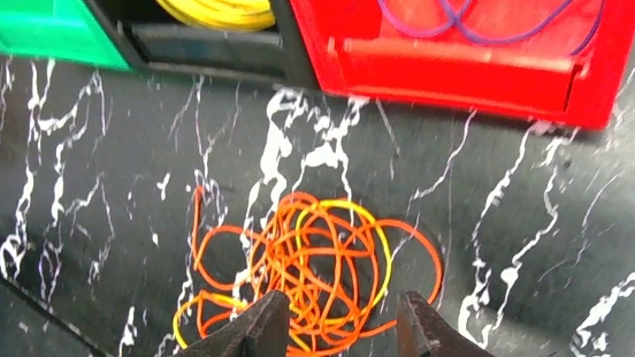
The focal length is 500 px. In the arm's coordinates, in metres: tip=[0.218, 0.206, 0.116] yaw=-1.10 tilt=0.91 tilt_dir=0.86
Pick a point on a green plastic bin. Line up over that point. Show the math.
Green plastic bin: pixel (17, 0)
Where the gripper would land: (438, 268)
Error right in the image ≈ -0.262 m
Error up in the image ≈ 0.162 m
Image right, in the arm's axes = (cos(yaw), sin(yaw)) = (cos(-1.10), sin(-1.10)) = (0.454, -0.891)
Image up, in the arm's axes = (-sin(yaw), cos(yaw)) = (0.891, 0.454)
Move = error right × image right + error up × image up = -0.262 × (0.454, -0.891) + 0.162 × (0.891, 0.454) = (0.025, 0.307) m
New position = tip + move = (0.218, 0.206) + (0.025, 0.307) = (0.243, 0.513) m
Distance to move = √(0.025² + 0.307²) = 0.308 m
Already lined up (within 0.02 m)? 0.308 ≥ 0.02, so no
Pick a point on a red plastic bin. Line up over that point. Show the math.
Red plastic bin: pixel (525, 81)
Where the gripper would land: (438, 268)
Error right in the image ≈ 0.044 m
Error up in the image ≈ 0.074 m
Image right, in the arm's axes = (cos(yaw), sin(yaw)) = (cos(-1.10), sin(-1.10)) = (0.454, -0.891)
Image up, in the arm's axes = (-sin(yaw), cos(yaw)) = (0.891, 0.454)
Move = error right × image right + error up × image up = 0.044 × (0.454, -0.891) + 0.074 × (0.891, 0.454) = (0.086, -0.006) m
New position = tip + move = (0.218, 0.206) + (0.086, -0.006) = (0.304, 0.200) m
Distance to move = √(0.086² + (-0.006)²) = 0.086 m
Already lined up (within 0.02 m)? 0.086 ≥ 0.02, so no
